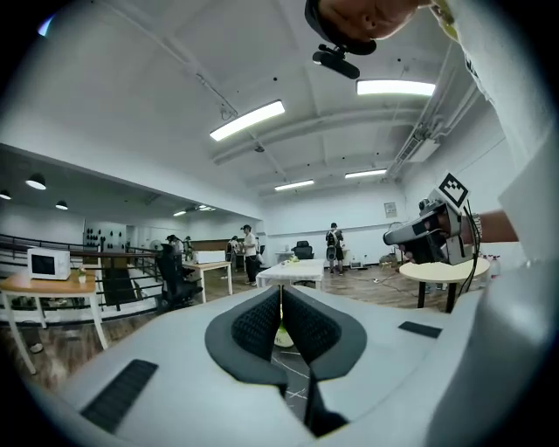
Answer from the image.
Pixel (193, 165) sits 2.7 m from the camera.
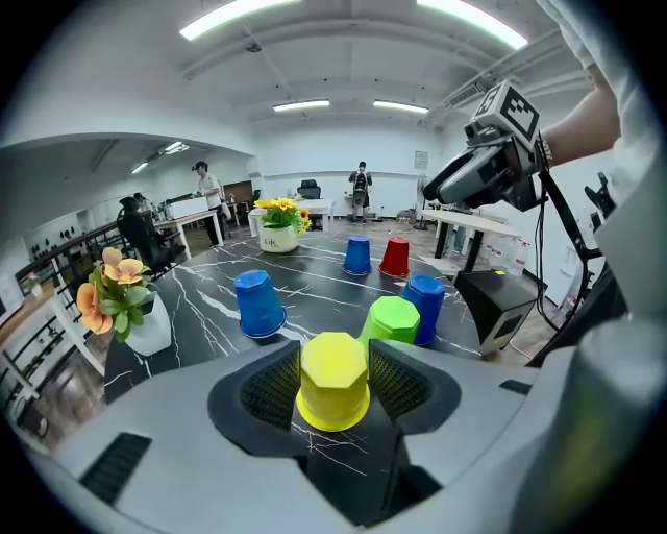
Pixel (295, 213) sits 0.4 m from the camera.
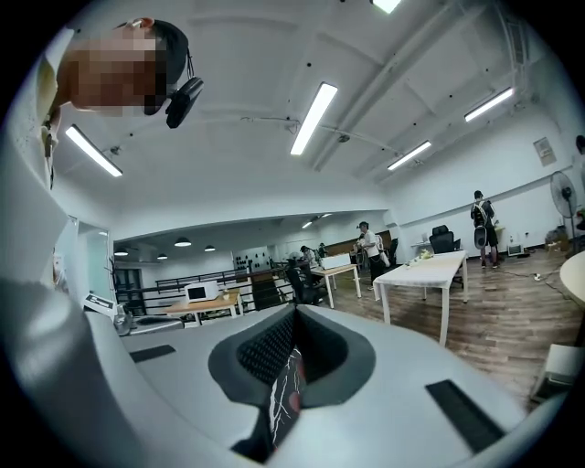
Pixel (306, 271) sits 3.1 m from the camera.
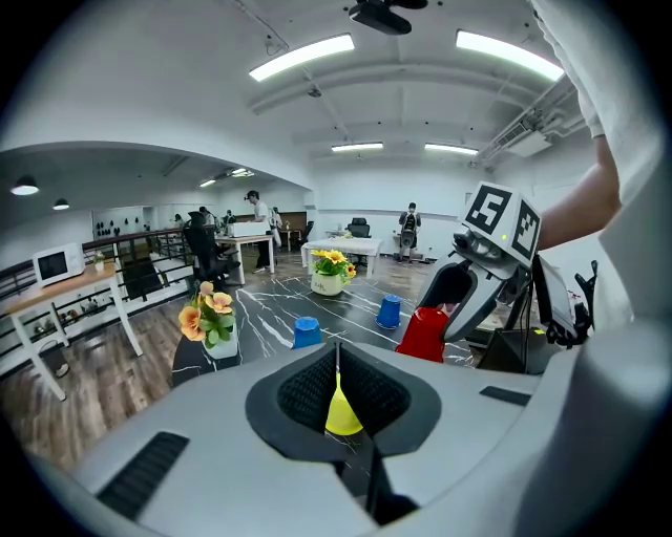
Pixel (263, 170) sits 3.1 m from the camera.
